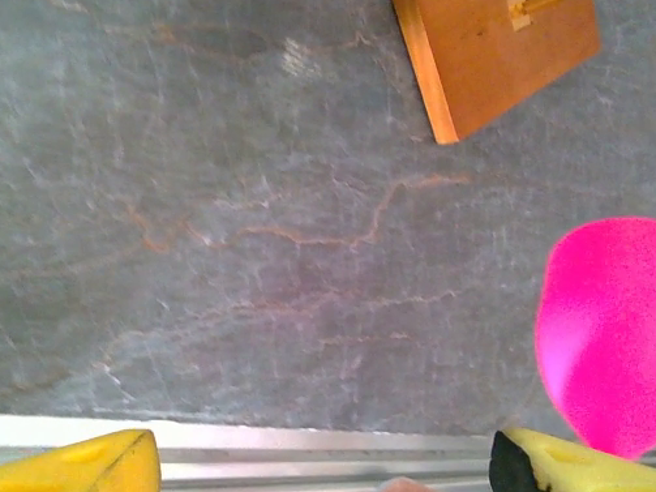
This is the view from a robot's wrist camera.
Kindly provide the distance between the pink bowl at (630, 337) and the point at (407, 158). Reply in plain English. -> I'd say 17.9 centimeters.
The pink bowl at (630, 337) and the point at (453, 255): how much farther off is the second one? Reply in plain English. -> Around 16.2 centimeters deeper.
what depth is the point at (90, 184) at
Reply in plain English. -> Maybe 23.0 centimeters.
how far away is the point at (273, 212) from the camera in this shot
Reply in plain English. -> Approximately 28.8 centimeters.
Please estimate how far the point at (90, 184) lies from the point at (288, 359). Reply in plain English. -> Around 14.4 centimeters.
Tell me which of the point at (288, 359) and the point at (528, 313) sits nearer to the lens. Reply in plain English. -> The nearer one is the point at (288, 359).
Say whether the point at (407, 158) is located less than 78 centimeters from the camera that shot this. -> Yes.
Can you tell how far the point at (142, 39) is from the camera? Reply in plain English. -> I'd say 24.2 centimeters.
